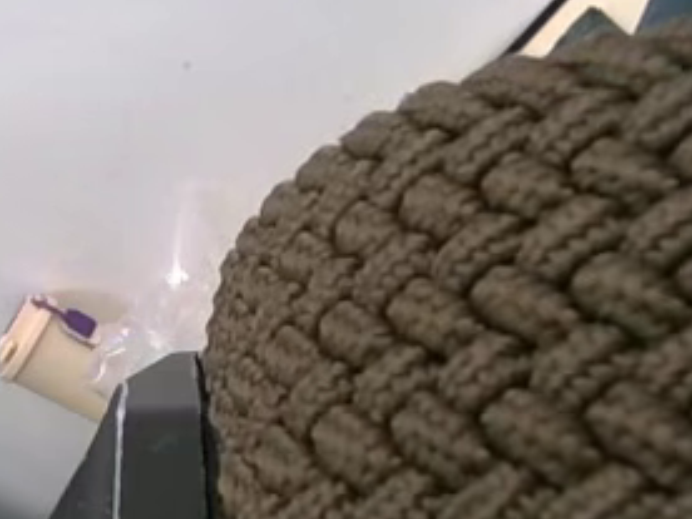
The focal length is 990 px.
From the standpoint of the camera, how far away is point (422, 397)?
62mm

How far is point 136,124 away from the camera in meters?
0.758

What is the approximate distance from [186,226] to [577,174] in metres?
0.747

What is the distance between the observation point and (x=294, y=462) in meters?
0.064

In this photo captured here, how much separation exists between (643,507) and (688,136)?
24 millimetres

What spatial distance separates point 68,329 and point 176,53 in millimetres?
262

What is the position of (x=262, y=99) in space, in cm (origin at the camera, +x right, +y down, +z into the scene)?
(-6.4, -11.7, 73.8)

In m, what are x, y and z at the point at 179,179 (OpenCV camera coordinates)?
(-0.133, -0.064, 0.779)

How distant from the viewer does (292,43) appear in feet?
2.339

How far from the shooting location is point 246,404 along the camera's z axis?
7.0cm

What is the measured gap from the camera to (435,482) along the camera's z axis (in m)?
0.060

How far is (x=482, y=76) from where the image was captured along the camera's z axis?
73mm

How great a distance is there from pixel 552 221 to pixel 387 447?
0.018 metres

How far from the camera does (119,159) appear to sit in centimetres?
77.4

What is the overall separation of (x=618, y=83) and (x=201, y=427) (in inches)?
1.48

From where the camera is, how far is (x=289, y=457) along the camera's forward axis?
64mm

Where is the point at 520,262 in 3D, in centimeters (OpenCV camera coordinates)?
(1.1, 0.0, 6.5)
